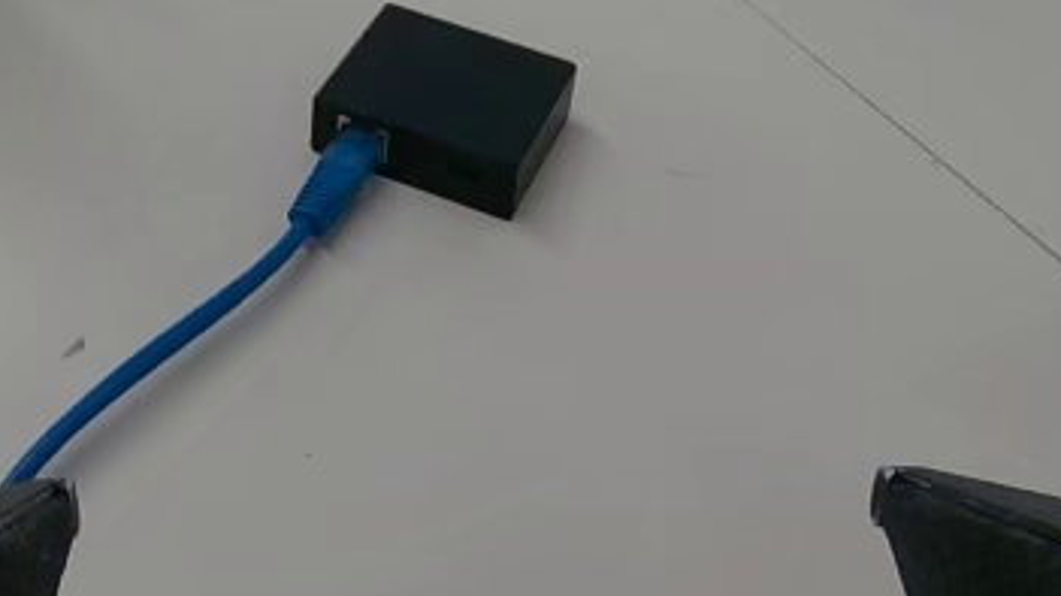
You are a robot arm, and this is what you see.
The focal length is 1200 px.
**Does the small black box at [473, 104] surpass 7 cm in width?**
no

